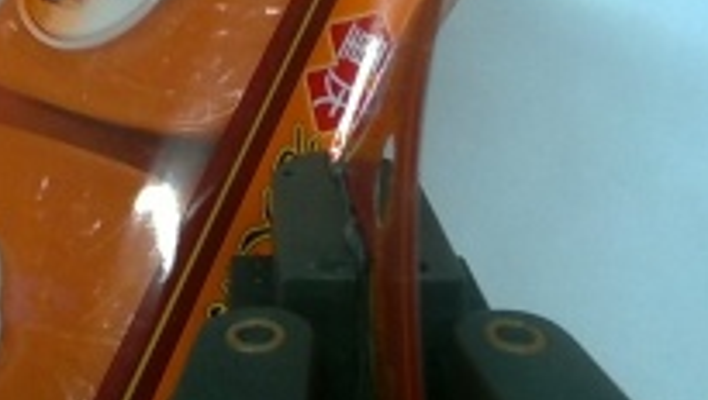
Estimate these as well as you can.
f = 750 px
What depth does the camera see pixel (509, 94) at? Approx. 16.4 cm.
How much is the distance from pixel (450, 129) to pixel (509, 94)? Approx. 1.5 cm.
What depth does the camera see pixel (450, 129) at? Approx. 16.1 cm.
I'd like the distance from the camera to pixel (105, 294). Approx. 10.3 cm.
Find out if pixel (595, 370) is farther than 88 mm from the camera No.
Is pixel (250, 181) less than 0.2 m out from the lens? Yes.
